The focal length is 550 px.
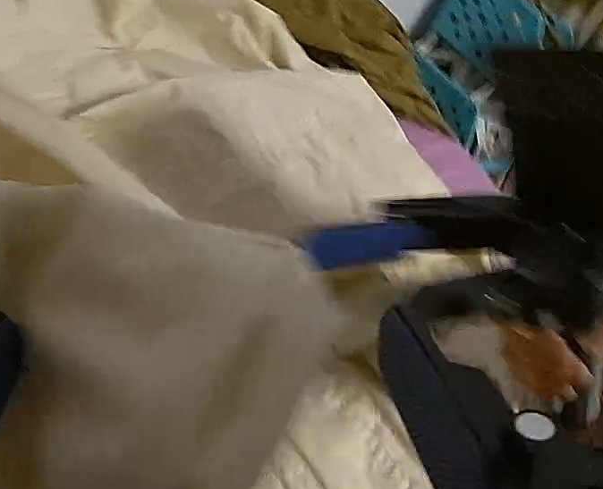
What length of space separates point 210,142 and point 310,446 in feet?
0.66

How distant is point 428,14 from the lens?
3.287 ft

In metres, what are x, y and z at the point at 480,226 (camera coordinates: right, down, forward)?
(0.076, -0.006, 0.224)

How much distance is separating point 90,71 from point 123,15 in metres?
0.07

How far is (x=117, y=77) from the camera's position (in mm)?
377

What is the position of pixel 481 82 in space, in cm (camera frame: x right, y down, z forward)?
(35.3, -29.3, 98.9)

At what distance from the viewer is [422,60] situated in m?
1.04

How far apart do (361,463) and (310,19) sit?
1.366 feet

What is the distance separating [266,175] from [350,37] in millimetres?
269

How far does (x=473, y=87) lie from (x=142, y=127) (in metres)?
0.82

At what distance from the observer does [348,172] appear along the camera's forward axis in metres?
0.41

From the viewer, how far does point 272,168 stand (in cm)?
36.1

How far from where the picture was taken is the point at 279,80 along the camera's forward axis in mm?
434

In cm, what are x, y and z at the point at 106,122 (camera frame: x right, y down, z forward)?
(-12.7, -8.0, 34.1)

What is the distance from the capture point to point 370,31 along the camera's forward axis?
0.56 meters

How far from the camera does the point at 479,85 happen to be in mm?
997

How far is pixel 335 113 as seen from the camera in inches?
17.64
